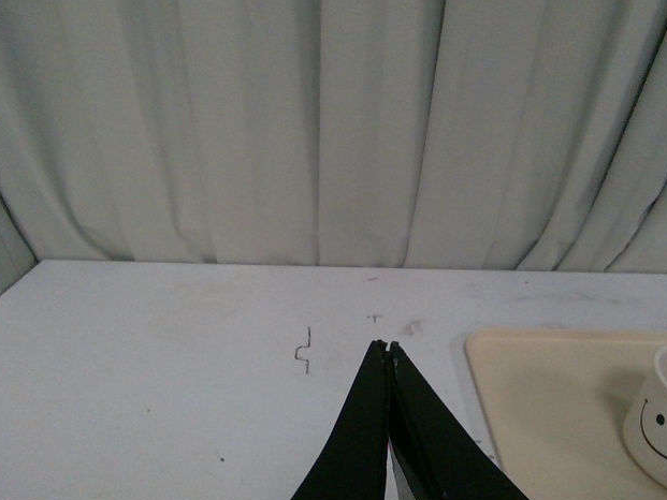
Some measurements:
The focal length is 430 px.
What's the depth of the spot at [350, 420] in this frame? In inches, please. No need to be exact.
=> approx. 3 in
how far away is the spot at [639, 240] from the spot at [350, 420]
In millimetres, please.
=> approx. 635 mm
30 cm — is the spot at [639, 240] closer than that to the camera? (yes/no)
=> no
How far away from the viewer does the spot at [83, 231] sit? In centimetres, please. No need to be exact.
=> approx. 56 cm
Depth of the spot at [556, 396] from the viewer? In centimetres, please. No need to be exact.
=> approx. 41 cm
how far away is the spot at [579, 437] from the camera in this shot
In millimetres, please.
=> approx. 368 mm
